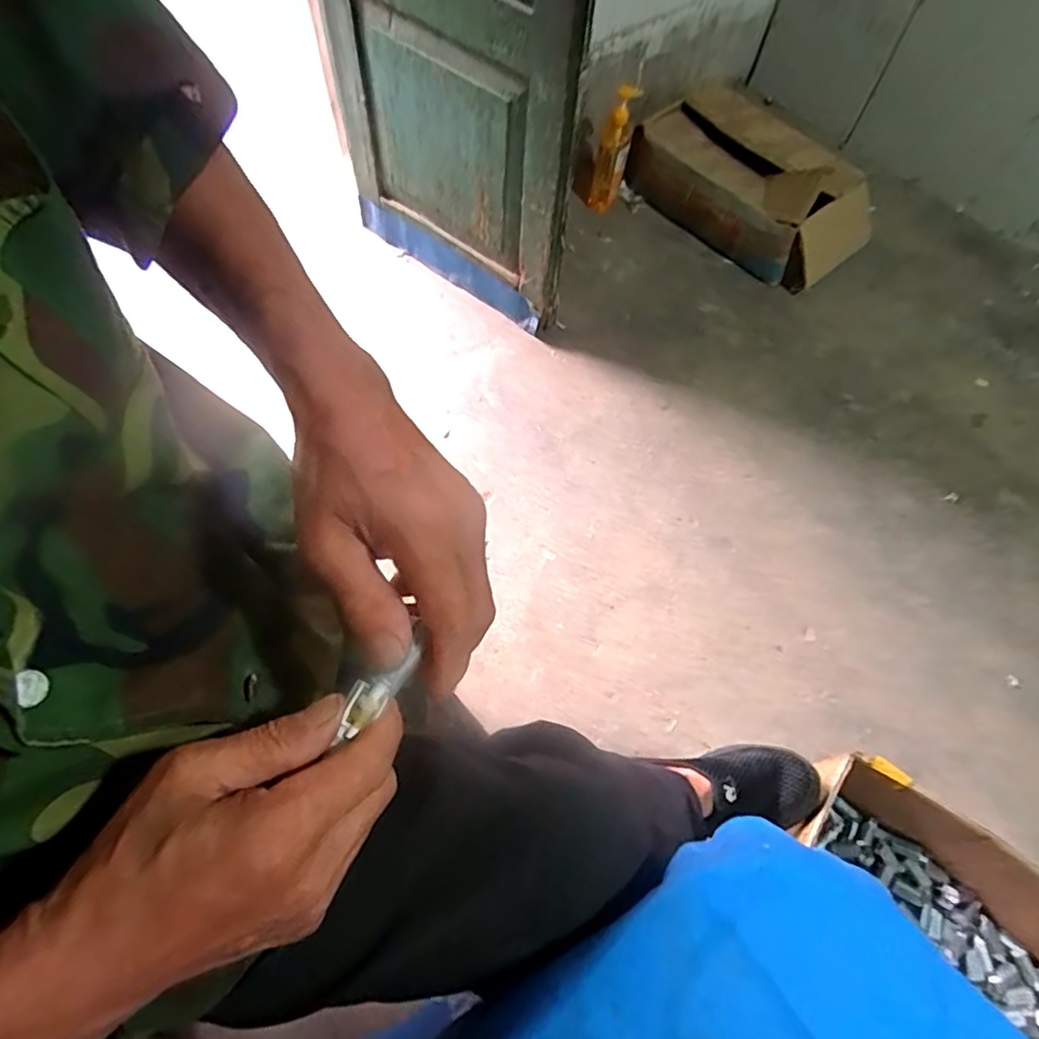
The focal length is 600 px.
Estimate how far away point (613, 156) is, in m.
1.432
